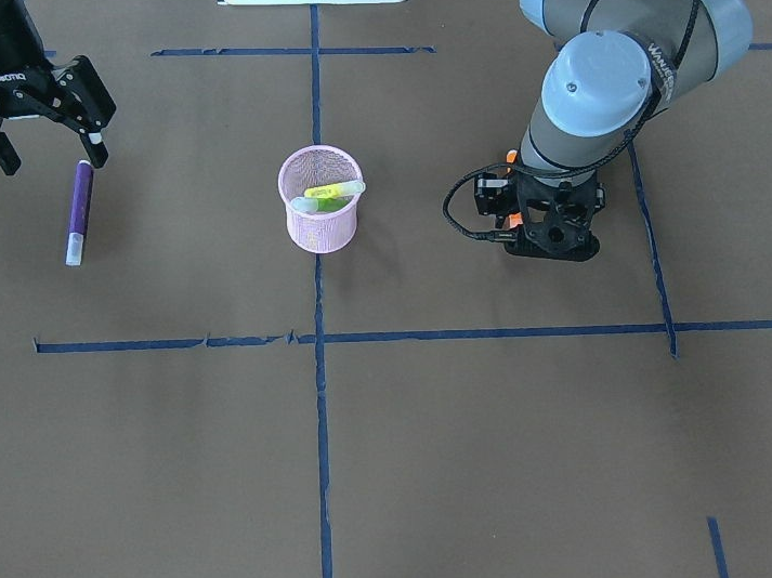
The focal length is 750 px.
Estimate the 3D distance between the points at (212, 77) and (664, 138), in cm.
58.9
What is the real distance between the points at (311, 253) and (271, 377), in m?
0.153
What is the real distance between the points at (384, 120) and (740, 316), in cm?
48.6
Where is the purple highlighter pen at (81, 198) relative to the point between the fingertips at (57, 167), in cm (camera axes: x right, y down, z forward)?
-4.2, 1.9, 16.6
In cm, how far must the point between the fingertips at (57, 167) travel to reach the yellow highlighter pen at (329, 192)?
28.1
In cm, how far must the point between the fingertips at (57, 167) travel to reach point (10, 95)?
8.6
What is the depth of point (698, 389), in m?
0.832
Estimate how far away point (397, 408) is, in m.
0.809
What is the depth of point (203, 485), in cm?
76.6
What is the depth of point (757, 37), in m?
1.037
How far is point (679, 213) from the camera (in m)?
0.920
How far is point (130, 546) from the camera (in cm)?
74.2
